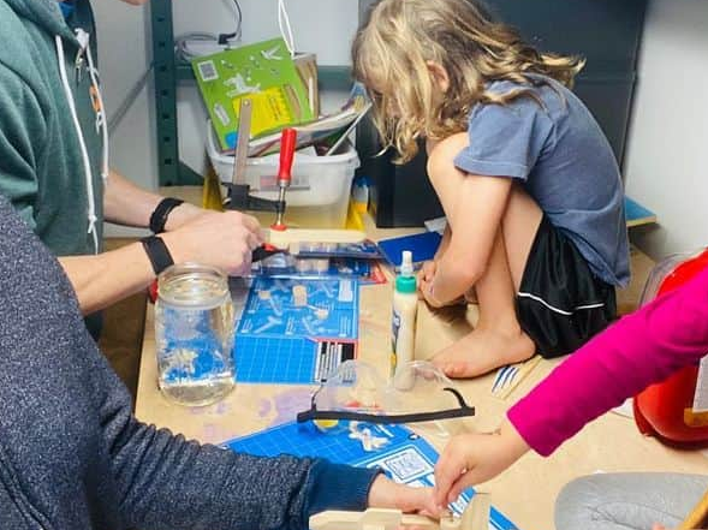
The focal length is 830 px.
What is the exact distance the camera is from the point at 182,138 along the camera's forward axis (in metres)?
1.95

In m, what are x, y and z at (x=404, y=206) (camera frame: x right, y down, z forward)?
(0.10, -0.12, 1.62)

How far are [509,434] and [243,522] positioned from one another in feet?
0.91

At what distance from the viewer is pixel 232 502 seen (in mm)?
828

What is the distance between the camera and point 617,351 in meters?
0.83

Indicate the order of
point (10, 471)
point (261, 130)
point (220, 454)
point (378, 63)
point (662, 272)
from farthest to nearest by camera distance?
point (261, 130) → point (378, 63) → point (662, 272) → point (220, 454) → point (10, 471)

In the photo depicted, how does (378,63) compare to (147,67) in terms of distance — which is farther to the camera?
(147,67)

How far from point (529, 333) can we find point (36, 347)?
0.70 m

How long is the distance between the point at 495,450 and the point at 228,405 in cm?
37

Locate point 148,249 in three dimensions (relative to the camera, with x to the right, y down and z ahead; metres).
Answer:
(-0.29, -0.02, 1.18)

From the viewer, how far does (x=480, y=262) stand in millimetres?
1208

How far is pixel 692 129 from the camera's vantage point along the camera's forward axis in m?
1.46

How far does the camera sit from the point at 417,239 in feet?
5.18

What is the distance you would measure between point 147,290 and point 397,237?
49cm

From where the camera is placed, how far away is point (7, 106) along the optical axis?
1.03 meters

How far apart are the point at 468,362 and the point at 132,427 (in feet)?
1.55

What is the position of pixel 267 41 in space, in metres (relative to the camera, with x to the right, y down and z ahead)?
(-0.19, -0.50, 1.83)

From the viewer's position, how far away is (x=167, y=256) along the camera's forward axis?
3.90 ft

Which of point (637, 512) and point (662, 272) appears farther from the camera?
point (662, 272)

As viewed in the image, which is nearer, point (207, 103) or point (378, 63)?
point (378, 63)

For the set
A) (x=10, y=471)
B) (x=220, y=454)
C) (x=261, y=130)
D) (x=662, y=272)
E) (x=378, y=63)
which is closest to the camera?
(x=10, y=471)

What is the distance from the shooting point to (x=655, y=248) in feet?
5.25

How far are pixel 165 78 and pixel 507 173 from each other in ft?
3.20
